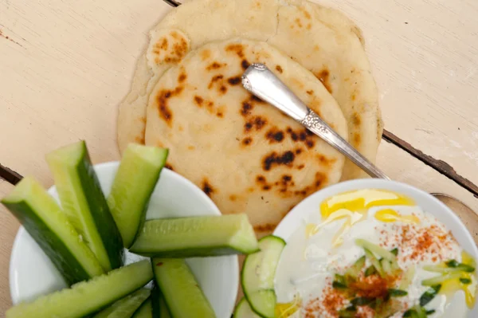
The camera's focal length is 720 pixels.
<question>How far off is the point at 411,269 from the flatbread located at 243,131?</question>
<answer>136 millimetres</answer>
<question>How far off is the point at 180,202 from the sliced cucumber located at 195,237?</question>
<answer>30 millimetres</answer>
<question>How far off is the point at 440,239 from the point at 106,8?</question>
<answer>275 millimetres</answer>
<question>Along the viewing direction, how far away is the sliced cucumber located at 195,237?</question>
<answer>413 millimetres</answer>
<question>Depth to the flatbread located at 243,131, please.</question>
<answer>466 millimetres</answer>
<question>Which is nearer in depth, the point at 180,202 or the point at 106,8?</question>
<answer>the point at 180,202</answer>
<question>distance from camera to the point at 440,239?</question>
<answer>445 millimetres</answer>
